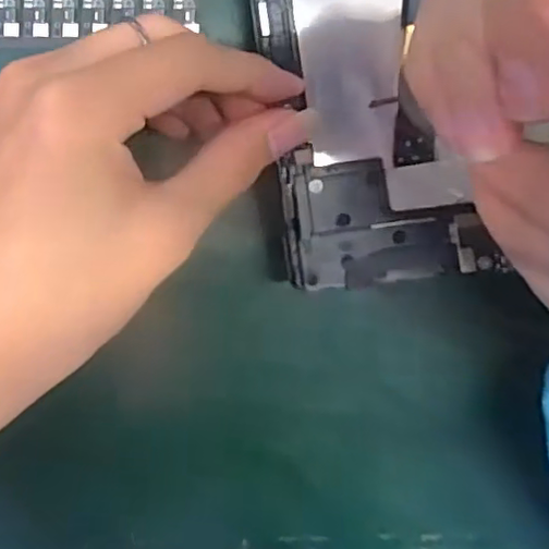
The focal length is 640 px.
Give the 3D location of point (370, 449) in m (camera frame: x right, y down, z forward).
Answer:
(0.035, 0.066, 0.292)

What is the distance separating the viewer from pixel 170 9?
23.9 centimetres

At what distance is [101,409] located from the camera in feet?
0.907

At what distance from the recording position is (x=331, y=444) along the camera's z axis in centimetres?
29.0

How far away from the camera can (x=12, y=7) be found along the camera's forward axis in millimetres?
230

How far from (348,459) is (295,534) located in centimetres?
3.8

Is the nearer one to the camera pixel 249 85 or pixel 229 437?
pixel 249 85

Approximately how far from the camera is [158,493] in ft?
0.946

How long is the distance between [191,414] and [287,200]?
0.340 feet

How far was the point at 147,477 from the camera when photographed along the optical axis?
0.939ft

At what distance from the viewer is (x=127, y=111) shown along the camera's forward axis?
175 mm

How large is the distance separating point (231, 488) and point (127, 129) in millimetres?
172

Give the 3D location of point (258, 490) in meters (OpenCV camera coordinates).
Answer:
(-0.010, 0.085, 0.293)

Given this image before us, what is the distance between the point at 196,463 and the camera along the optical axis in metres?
0.289

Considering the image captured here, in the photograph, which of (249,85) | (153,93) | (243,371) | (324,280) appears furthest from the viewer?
(243,371)

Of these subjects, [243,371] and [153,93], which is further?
[243,371]

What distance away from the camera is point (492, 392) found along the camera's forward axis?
0.931ft

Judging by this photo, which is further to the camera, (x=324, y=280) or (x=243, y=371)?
(x=243, y=371)

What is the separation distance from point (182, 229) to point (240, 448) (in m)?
0.121

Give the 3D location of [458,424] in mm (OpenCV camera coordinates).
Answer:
(67, 54, 289)

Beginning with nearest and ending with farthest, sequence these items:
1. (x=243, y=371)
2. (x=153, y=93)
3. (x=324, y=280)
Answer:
(x=153, y=93)
(x=324, y=280)
(x=243, y=371)

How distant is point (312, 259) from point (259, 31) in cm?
8.5

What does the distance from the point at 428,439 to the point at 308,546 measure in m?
0.065
